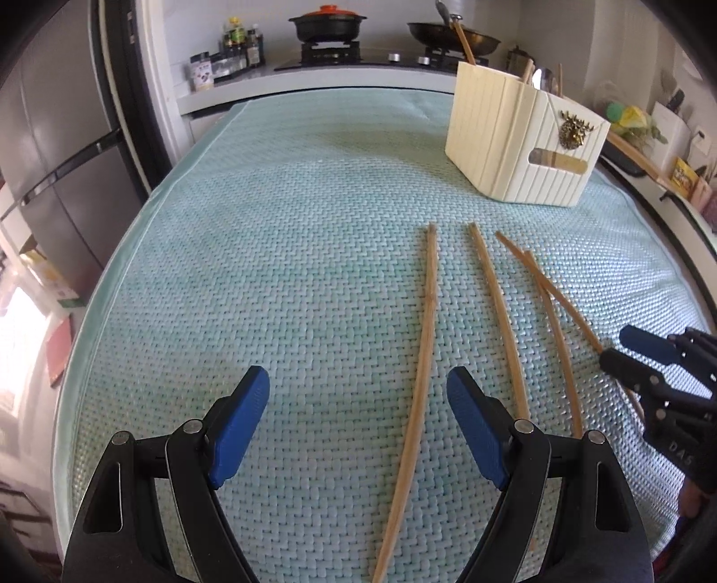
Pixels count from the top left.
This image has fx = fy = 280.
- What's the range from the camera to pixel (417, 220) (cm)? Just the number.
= 21
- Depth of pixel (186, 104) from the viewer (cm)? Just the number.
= 47
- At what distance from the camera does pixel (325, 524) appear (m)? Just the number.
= 0.09
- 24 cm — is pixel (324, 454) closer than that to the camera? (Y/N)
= Y
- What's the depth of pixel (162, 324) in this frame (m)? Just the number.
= 0.15
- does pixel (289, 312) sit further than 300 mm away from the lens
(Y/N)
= N
